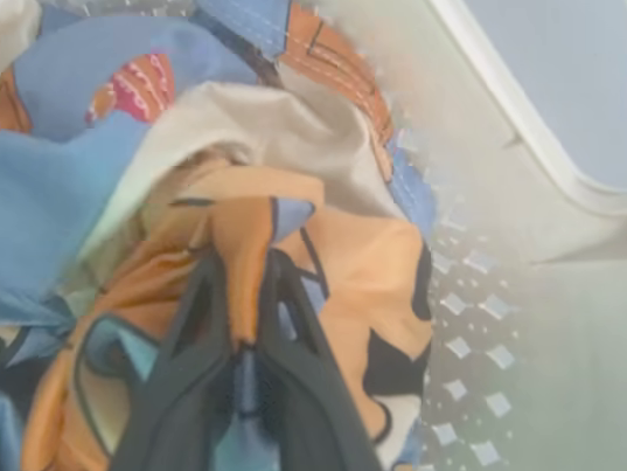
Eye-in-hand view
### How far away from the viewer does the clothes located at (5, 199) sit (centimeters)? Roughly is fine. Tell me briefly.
The range from the camera to the clothes located at (5, 199) is 12 cm.

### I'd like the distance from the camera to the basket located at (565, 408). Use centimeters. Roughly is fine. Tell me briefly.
From the viewpoint of this photo, the basket located at (565, 408) is 14 cm away.

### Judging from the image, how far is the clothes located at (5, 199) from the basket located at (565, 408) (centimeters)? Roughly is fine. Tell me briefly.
distance from the clothes located at (5, 199) to the basket located at (565, 408) is roughly 13 cm

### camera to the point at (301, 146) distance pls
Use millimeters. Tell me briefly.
The point at (301, 146) has a depth from the camera of 125 mm.

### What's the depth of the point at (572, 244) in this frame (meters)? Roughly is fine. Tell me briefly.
From the lens, the point at (572, 244) is about 0.13 m away.

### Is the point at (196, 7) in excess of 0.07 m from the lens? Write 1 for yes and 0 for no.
1

